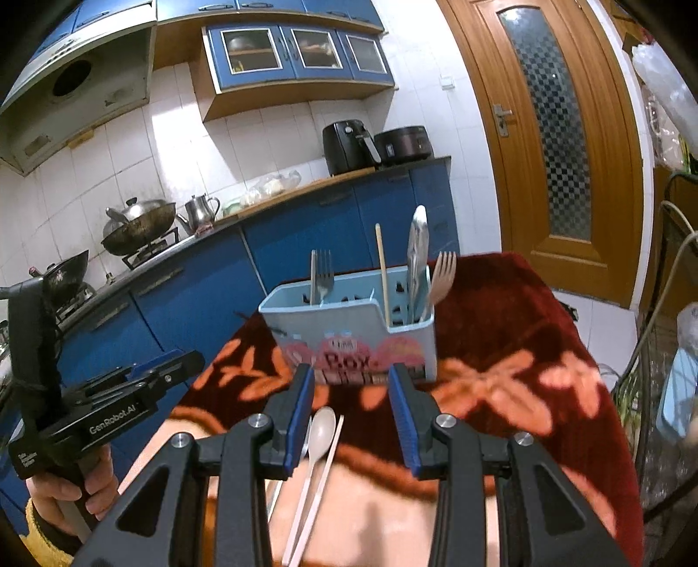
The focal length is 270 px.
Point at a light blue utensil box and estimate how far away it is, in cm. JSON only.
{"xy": [345, 339], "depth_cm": 27.4}
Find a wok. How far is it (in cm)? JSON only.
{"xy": [153, 223], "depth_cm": 66.6}
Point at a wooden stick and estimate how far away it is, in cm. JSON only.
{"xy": [384, 272], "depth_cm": 29.2}
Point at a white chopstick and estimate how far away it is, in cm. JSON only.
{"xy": [309, 528], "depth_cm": 16.1}
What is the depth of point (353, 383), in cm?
31.1
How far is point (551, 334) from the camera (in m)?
0.27
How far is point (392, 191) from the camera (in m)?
1.11
